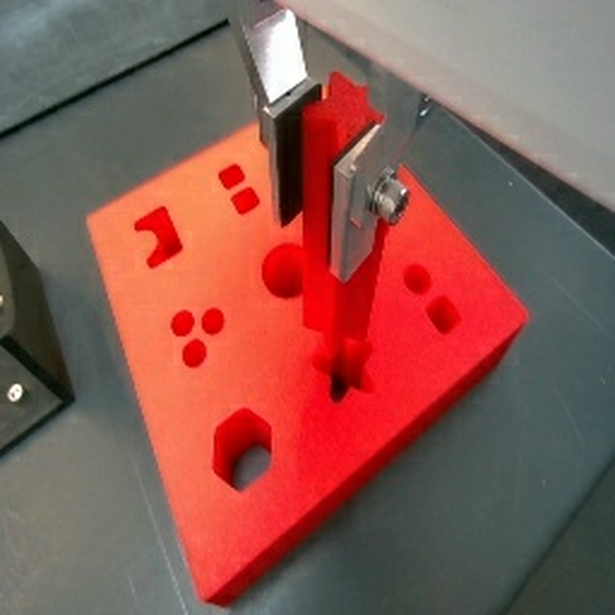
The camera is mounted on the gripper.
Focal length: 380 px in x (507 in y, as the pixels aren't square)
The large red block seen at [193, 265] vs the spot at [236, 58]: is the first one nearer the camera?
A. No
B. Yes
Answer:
B
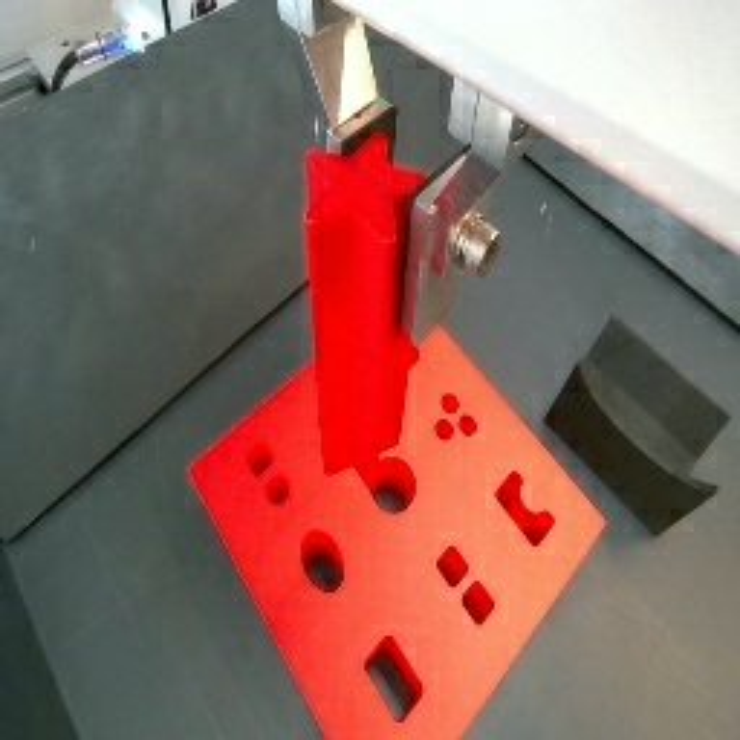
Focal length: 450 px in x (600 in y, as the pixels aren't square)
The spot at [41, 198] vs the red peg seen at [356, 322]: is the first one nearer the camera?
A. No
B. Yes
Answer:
A
